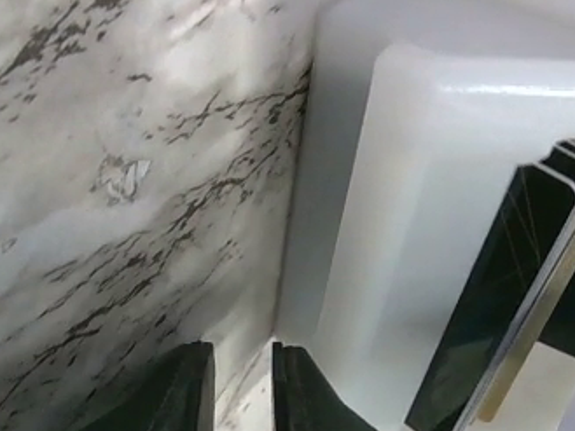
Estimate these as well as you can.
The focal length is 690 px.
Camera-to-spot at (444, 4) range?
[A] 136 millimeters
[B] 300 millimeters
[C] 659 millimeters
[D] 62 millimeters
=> [A] 136 millimeters
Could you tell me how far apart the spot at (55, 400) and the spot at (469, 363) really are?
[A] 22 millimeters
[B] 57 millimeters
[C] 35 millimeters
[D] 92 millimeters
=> [D] 92 millimeters
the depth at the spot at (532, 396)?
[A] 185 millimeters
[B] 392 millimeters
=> [A] 185 millimeters
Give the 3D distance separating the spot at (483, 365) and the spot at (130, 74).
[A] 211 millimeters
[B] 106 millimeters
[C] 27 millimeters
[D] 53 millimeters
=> [B] 106 millimeters
